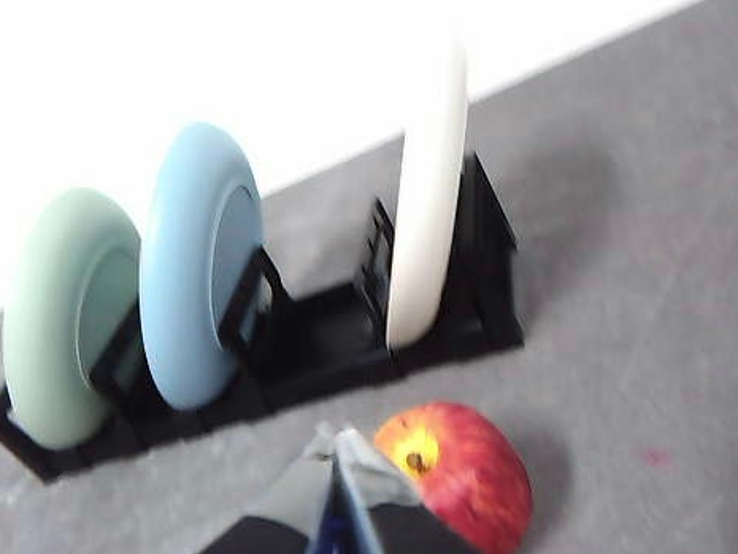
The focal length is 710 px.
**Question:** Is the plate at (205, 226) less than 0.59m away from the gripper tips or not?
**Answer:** Yes.

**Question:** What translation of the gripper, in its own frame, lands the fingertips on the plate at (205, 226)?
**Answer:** 0.076m left, 0.033m down, 0.295m forward.

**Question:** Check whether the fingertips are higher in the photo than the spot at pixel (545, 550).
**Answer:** Yes.

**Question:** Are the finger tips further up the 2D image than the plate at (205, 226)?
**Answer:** No.

